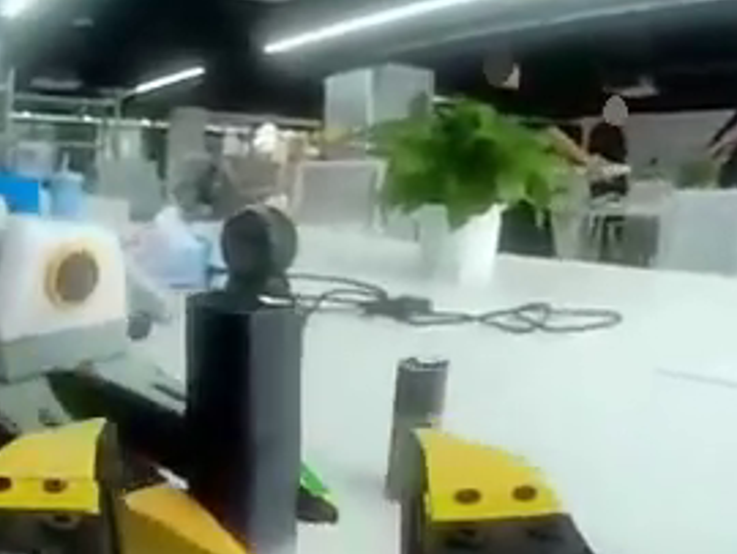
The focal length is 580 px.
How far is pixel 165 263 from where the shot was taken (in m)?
0.84

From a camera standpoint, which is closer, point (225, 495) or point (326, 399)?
point (225, 495)

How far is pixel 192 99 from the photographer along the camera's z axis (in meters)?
5.29

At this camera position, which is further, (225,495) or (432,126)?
(432,126)

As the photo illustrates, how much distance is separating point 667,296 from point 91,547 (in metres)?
0.96

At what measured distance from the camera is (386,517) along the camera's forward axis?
0.30 metres

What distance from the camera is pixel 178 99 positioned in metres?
5.26

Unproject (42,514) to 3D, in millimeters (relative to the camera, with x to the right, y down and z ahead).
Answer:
(-45, 38, 70)

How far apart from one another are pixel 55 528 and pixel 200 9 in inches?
203.65

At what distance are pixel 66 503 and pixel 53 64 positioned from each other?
6020 millimetres

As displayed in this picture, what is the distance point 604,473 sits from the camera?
1.102 ft

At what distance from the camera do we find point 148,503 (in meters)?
0.16

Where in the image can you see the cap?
[416,427]

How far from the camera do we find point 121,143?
4.92 meters

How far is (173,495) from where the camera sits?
6.55 inches

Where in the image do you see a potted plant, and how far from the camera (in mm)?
(470, 154), 916 mm

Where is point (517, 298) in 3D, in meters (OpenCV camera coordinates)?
(0.230, 0.039, 0.880)

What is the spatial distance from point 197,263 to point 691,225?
1.11 m

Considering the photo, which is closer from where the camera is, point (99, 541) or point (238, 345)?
point (99, 541)
